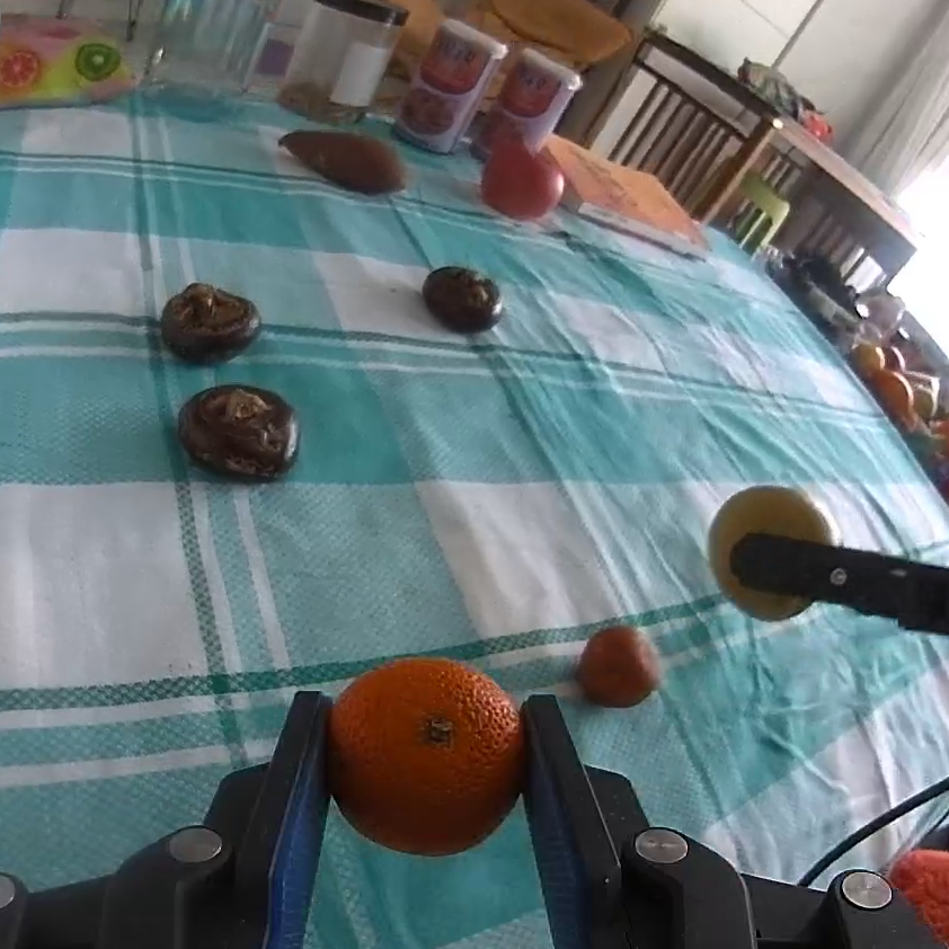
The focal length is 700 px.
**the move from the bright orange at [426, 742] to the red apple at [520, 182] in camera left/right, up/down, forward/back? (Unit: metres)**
right by 0.078 m; up by 0.311 m; forward by 0.405 m

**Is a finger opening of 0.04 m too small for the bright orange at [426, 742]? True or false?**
false

